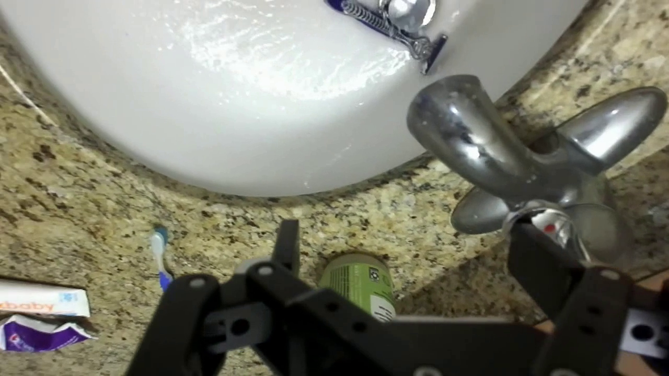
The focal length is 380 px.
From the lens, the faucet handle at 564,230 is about 20.8 cm away.
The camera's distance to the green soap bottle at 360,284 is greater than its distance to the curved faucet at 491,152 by 13.9 cm.
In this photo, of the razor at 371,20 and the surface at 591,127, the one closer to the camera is the surface at 591,127.
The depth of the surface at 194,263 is 37.4 cm.
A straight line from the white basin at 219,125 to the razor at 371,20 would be 17.0 cm long.
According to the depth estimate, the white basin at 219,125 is 36.1 cm from the camera.
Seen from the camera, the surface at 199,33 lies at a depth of 33.9 cm.
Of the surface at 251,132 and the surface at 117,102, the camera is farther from the surface at 251,132.
